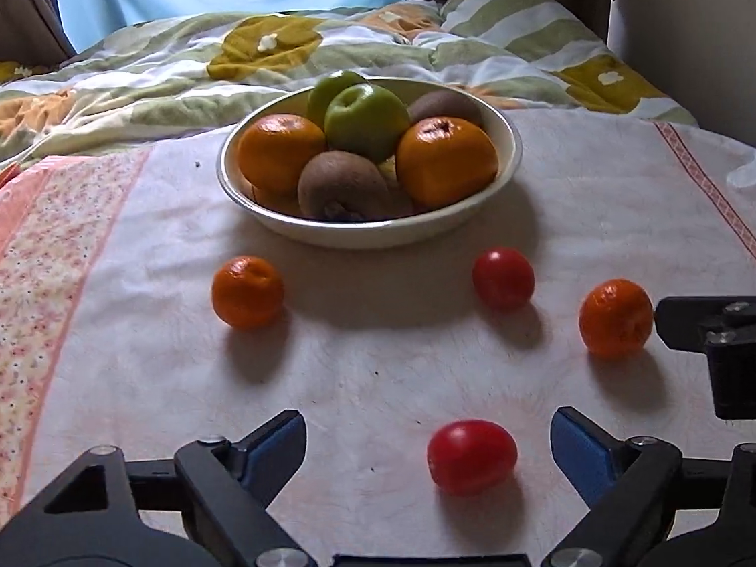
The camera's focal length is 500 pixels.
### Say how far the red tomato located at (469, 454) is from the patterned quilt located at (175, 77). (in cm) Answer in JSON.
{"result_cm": 101.7}

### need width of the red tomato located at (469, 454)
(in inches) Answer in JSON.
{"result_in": 1.4}

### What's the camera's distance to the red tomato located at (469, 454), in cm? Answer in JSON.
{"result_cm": 18.3}

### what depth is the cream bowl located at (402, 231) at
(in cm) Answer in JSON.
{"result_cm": 25.4}

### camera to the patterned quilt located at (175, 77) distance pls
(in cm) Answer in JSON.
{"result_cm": 86.1}

